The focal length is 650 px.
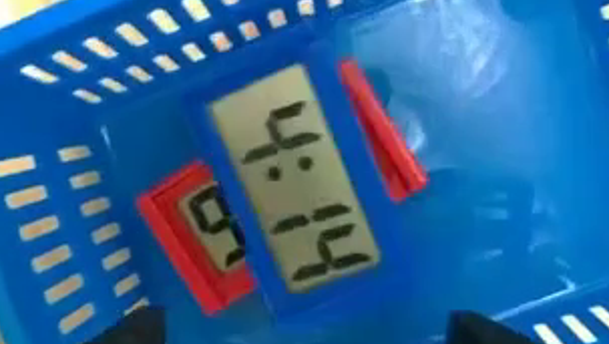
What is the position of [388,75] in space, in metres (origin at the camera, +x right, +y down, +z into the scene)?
(0.021, -0.024, 0.168)

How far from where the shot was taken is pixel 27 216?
130 mm

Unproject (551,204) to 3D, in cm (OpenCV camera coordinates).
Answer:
(6.2, 0.8, 16.9)

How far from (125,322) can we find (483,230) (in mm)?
105

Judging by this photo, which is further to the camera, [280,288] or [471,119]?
[471,119]

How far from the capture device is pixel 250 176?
0.143 meters

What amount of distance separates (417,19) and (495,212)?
0.052 m

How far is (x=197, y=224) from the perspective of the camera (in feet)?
0.519

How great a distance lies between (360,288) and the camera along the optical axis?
146 mm

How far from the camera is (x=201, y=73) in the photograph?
0.545 ft

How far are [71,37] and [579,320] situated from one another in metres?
0.132

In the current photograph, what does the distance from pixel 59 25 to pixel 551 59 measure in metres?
0.116

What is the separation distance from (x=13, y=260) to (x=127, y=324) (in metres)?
0.043

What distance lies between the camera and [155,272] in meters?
0.170

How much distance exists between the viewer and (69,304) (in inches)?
5.29

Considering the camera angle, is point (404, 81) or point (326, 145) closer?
point (326, 145)

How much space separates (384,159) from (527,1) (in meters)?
0.052

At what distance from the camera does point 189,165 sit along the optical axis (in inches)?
6.23

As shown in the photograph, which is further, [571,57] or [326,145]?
[571,57]

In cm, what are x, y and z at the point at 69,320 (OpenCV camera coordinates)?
(-5.0, 3.2, 13.3)

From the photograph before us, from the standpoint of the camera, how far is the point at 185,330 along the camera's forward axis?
0.172 m
